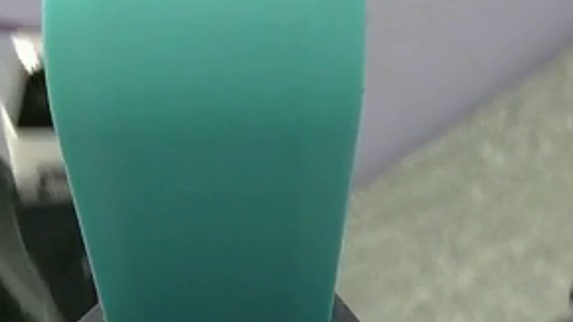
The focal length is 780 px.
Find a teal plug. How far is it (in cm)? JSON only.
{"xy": [206, 20], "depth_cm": 7.6}
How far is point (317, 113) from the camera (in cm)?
8.0
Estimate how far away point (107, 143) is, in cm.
8.2
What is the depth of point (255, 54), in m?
0.077
